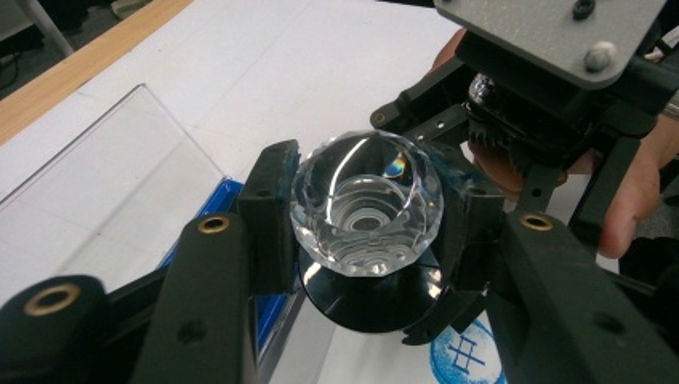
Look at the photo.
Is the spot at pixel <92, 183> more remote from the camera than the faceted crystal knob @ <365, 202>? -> yes
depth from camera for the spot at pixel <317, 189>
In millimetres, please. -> Depth: 98 millimetres.
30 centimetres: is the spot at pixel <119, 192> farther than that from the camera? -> no
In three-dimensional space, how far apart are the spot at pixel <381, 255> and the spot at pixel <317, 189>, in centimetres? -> approx 2.5 centimetres
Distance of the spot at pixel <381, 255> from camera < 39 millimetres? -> no
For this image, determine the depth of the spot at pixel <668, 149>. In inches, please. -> Maybe 5.9 inches.
